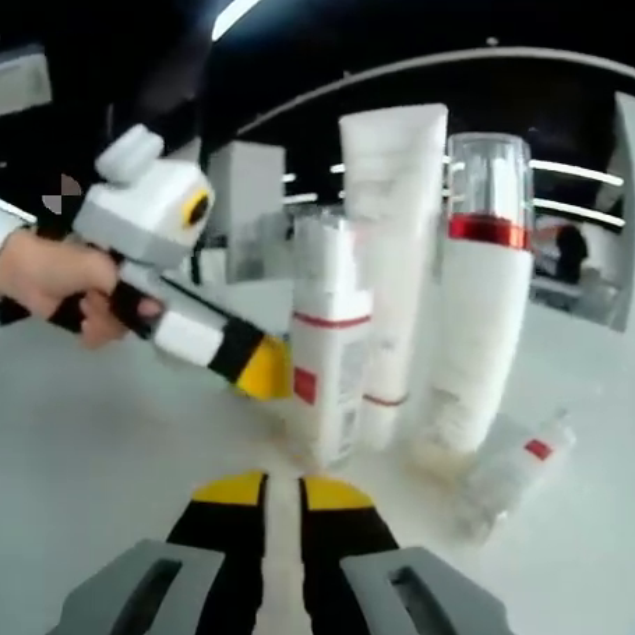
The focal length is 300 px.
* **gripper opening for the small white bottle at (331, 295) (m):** 0.034
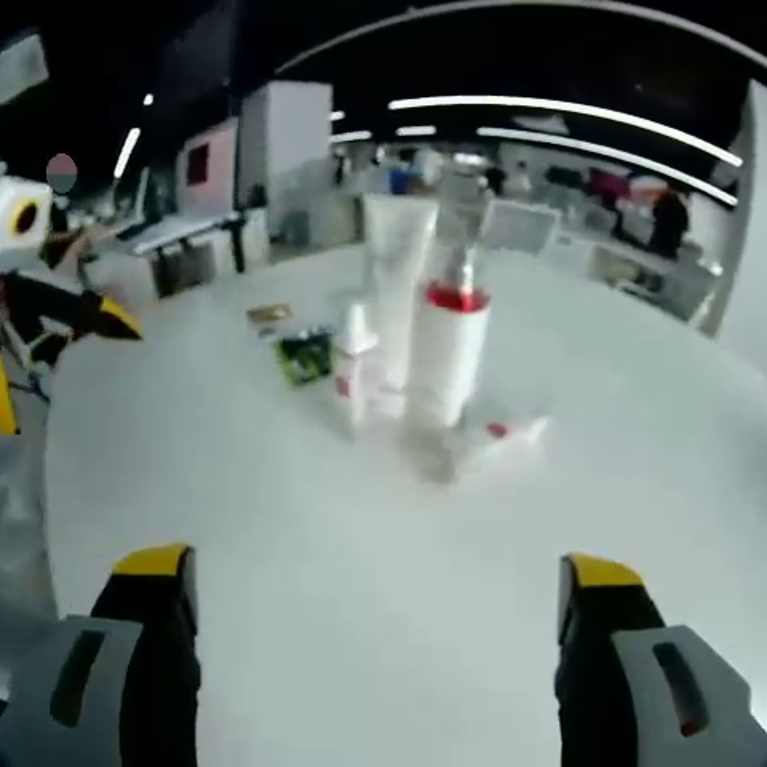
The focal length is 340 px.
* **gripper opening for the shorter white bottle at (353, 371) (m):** 0.031
